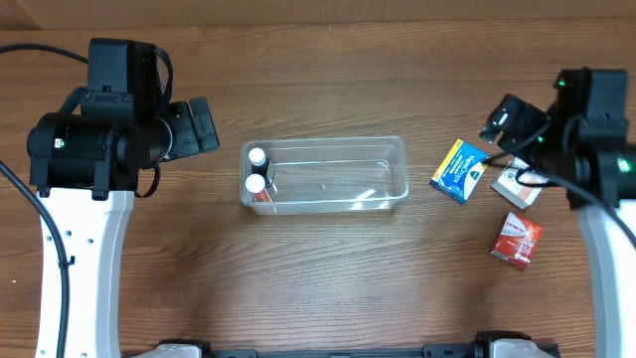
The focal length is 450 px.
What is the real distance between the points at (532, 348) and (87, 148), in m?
0.616
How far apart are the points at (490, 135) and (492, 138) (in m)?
0.005
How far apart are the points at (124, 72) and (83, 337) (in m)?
0.232
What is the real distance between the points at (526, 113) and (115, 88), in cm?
48.7
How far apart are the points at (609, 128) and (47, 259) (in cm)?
54.2
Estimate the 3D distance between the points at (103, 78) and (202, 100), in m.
0.163
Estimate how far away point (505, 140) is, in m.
0.598
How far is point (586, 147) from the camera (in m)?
0.434
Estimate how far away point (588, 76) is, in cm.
46.3
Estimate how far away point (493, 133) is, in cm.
62.2
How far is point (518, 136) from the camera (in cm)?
59.5
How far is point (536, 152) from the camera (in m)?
0.557
